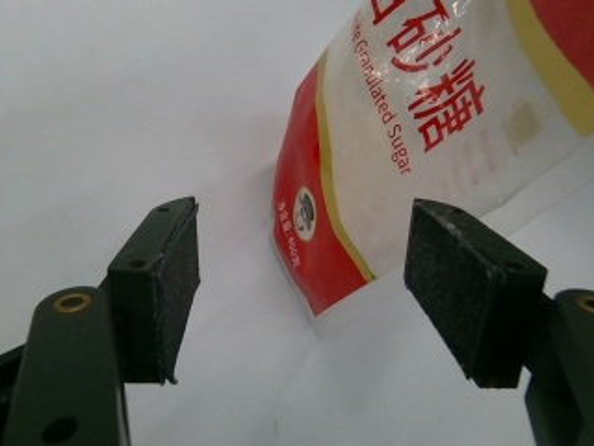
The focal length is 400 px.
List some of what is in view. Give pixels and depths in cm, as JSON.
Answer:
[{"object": "pouch", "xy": [427, 119], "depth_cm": 12.4}]

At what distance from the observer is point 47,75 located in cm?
19.0

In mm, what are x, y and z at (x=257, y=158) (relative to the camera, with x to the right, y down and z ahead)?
(-22, -35, 217)

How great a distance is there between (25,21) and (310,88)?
0.159 meters

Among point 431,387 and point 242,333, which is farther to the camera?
point 431,387

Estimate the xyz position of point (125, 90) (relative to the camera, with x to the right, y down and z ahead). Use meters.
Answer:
(-0.090, -0.070, 0.204)

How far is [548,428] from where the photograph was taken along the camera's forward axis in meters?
0.066

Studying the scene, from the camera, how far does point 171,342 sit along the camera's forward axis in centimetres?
8.1

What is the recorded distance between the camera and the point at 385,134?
0.135 m

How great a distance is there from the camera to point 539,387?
0.071 metres

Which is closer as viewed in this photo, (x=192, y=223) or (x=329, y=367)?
(x=192, y=223)

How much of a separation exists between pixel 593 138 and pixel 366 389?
144 millimetres

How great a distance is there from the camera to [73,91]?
192 millimetres

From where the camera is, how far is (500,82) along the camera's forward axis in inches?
4.11

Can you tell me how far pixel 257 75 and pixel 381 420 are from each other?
19.8 centimetres

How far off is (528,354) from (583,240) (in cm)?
26.9

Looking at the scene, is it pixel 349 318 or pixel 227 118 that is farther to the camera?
pixel 227 118

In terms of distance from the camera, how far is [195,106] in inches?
8.51
